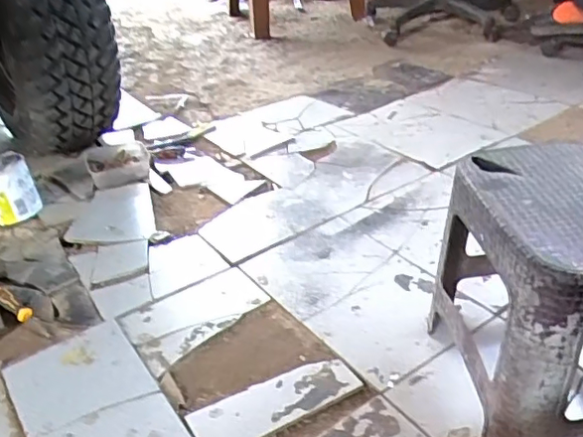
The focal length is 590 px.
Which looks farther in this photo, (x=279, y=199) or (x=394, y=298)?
(x=279, y=199)

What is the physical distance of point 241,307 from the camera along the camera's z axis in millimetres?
1019

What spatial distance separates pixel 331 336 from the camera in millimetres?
945

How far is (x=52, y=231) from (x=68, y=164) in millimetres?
303

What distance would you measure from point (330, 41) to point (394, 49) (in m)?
0.289

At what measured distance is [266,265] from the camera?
3.632 ft

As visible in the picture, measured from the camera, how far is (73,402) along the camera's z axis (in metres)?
0.868

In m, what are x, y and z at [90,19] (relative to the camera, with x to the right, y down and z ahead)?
(-0.434, -0.431, 1.265)

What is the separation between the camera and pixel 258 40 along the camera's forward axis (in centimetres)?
224.9

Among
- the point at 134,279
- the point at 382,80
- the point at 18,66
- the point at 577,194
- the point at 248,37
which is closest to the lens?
the point at 577,194

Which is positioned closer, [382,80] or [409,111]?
[409,111]

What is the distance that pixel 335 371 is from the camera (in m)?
0.882

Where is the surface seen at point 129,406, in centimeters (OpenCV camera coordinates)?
(-23.4, 27.2, 84.8)

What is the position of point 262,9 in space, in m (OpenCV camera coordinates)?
(-0.107, -0.776, 2.190)

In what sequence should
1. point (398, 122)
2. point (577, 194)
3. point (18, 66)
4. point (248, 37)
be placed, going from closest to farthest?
point (577, 194)
point (18, 66)
point (398, 122)
point (248, 37)

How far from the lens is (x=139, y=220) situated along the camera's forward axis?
1269 millimetres

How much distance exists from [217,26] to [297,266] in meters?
1.737

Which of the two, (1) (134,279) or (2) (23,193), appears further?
(2) (23,193)

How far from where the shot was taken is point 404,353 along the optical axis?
897 millimetres

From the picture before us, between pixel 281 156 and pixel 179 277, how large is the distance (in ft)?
1.603

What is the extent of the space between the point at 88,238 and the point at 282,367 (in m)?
0.543

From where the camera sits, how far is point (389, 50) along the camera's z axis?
2.033 metres

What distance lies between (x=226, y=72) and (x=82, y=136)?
0.789 m
